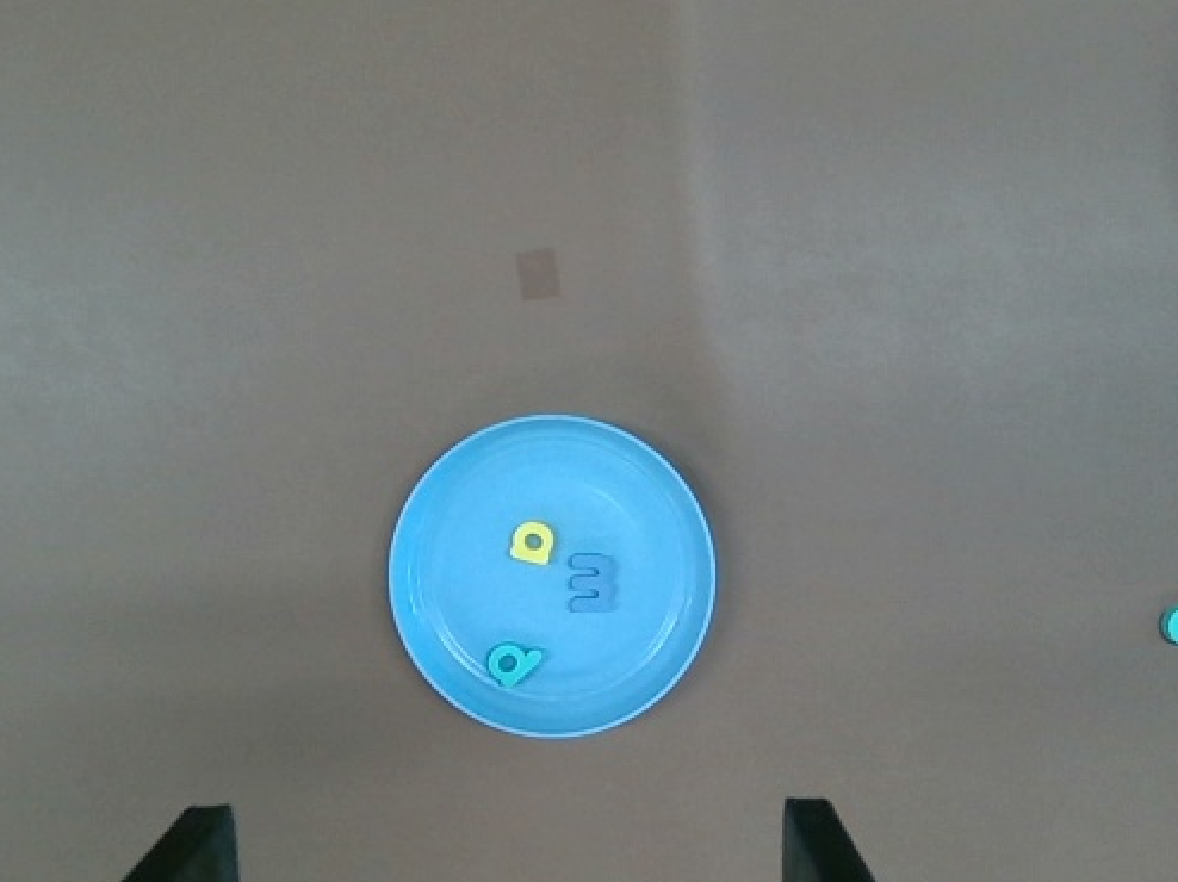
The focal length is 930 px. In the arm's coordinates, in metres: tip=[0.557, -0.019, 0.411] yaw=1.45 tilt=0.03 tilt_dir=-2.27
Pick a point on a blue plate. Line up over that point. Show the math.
Blue plate: pixel (552, 549)
Spot straight below the gripper: (576, 524)
Error right in the picture ≈ -0.015 m
Error up in the picture ≈ -0.016 m
Picture right, in the arm's axes = (cos(yaw), sin(yaw)) = (cos(1.45), sin(1.45)) = (0.121, 0.993)
Picture up, in the arm's axes = (-sin(yaw), cos(yaw)) = (-0.993, 0.121)
Move = error right × picture right + error up × picture up = -0.015 × (0.121, 0.993) + (-0.016) × (-0.993, 0.121) = (0.014, -0.017) m
Target = tip + move = (0.557, -0.019) + (0.014, -0.017) = (0.571, -0.036) m
Length of the move = √(0.014² + (-0.017)²) = 0.022 m
Lined up before moving (within 0.02 m)? 0.022 ≥ 0.02, so no
